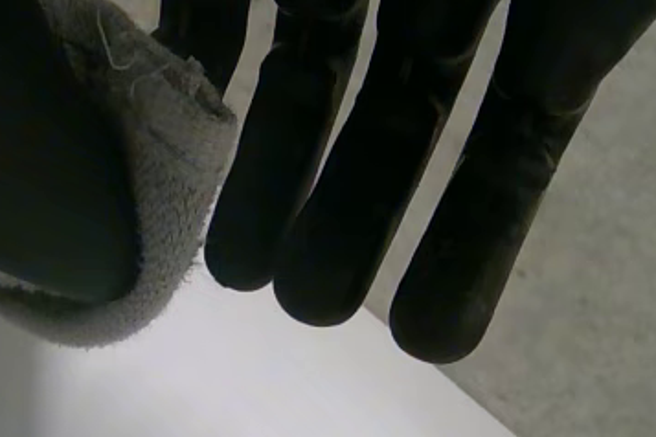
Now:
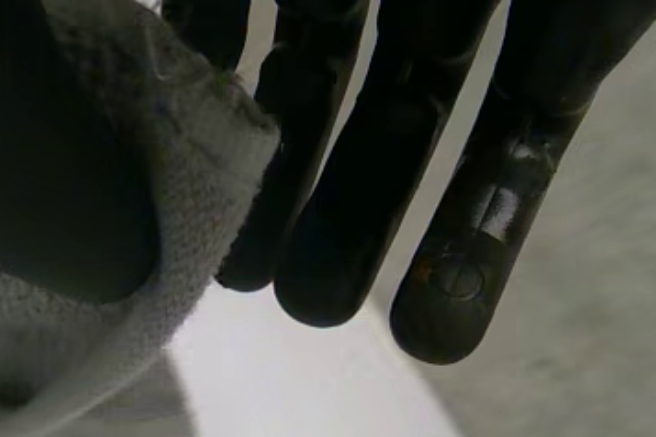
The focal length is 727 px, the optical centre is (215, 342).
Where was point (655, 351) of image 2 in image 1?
[607, 218]
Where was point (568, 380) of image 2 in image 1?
[531, 276]
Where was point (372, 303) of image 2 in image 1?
hidden
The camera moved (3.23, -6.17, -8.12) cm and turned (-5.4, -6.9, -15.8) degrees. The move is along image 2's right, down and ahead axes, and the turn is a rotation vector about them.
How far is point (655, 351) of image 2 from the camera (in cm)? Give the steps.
Same point in image 1: (607, 218)
Lens distortion: small
With the camera's turn undone = (607, 218) rotated by (5.4, 6.9, 15.8) degrees = (766, 270)
Disparity in x = 766 − 655 = 111 px
Pixels from centre = 766 − 215 = 551 px
Depth = (focal length × move right − pixels from centre × move ahead) ÷ disparity = (727 × 3.23 − 551 × (-8.12)) ÷ 111 = (2348.21 − (-4474.12)) ÷ 111 = 6822.33 ÷ 111 = 61.5 cm
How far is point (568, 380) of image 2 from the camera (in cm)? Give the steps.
Same point in image 1: (531, 276)
Lens distortion: small
With the camera's turn undone = (531, 276) rotated by (5.4, 6.9, 15.8) degrees = (660, 309)
Disparity in x = 660 − 568 = 92 px
Pixels from centre = 660 − 215 = 445 px
Depth = (focal length × move right − pixels from centre × move ahead) ÷ disparity = (727 × 3.23 − 445 × (-8.12)) ÷ 92 = (2348.21 − (-3613.4)) ÷ 92 = 5961.61 ÷ 92 = 64.8 cm
